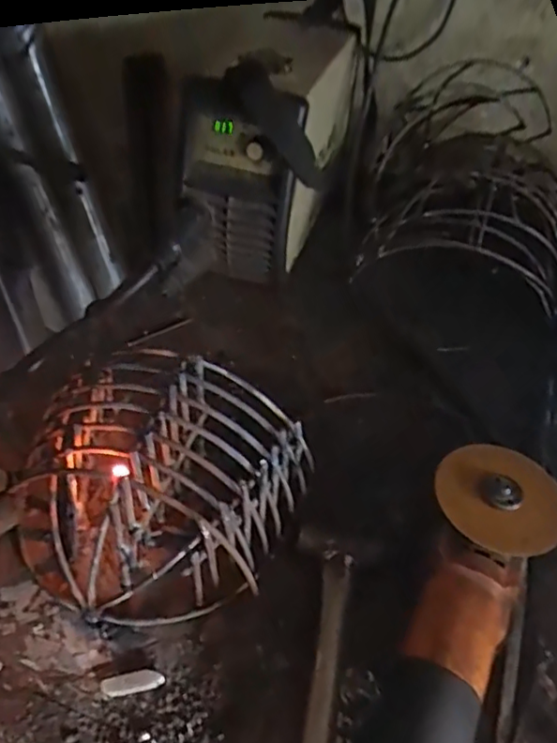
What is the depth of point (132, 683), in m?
0.403
